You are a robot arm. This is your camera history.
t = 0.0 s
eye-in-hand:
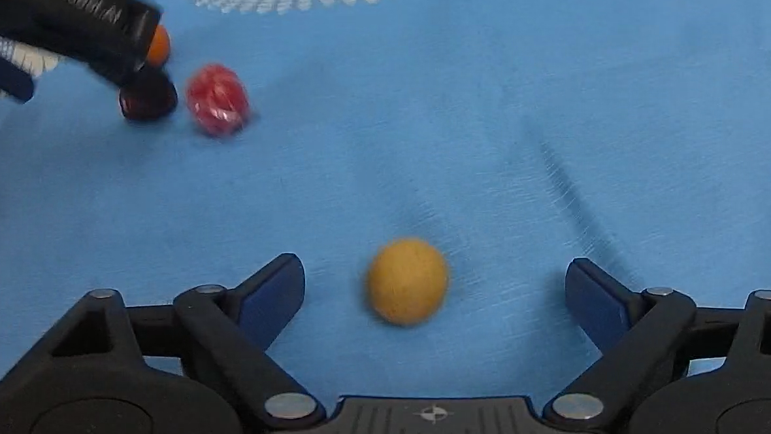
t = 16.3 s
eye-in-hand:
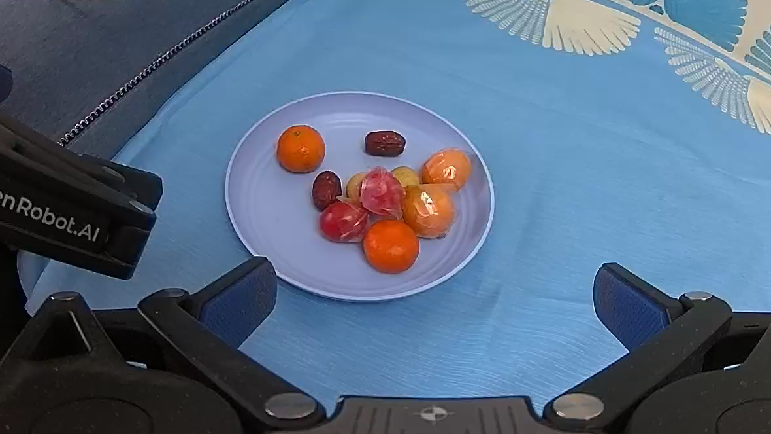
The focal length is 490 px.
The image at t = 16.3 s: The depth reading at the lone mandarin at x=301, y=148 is 14.6 in.
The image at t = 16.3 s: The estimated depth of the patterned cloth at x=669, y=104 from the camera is 21.3 in.
